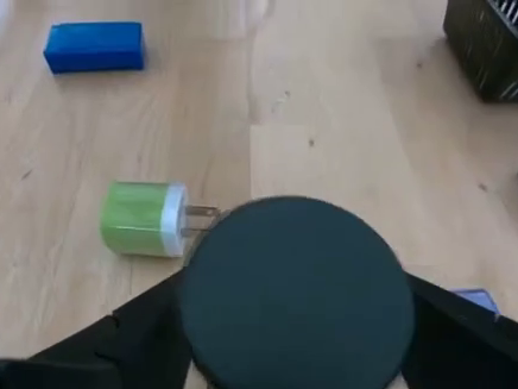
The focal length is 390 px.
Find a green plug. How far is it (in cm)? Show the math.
Location: (145, 219)
Edge pixels: (159, 256), (161, 182)
Apparent size = sqrt((161 - 159)^2 + (256 - 182)^2) = 74 px
True size: about 3.4 cm
Depth = focal length * true size / apparent size = 390 * 3.4 / 74 = 17.9 cm
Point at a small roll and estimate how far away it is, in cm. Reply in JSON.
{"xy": [295, 300], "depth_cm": 7.2}
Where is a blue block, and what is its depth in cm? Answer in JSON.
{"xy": [95, 46], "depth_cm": 25.2}
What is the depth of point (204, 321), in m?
0.070
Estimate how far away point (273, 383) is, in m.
0.066
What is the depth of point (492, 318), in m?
0.073
